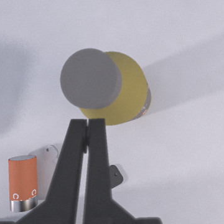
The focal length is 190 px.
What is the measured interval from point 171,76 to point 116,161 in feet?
0.383

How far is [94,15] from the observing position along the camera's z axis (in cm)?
23.5

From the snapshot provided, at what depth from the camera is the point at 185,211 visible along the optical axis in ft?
0.688

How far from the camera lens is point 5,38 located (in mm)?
266

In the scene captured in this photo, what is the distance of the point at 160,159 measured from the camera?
8.49 inches

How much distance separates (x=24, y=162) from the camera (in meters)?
0.225

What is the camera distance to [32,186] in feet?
0.757

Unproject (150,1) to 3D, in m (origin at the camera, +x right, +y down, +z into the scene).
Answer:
(0.043, -0.126, 0.219)

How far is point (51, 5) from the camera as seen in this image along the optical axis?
24.9 centimetres

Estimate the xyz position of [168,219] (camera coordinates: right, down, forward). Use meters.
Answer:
(0.062, 0.119, 0.214)

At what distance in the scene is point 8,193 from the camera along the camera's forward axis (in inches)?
10.39

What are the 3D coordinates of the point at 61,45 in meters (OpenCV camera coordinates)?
(-0.065, -0.086, 0.245)

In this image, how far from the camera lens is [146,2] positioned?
22.0 cm
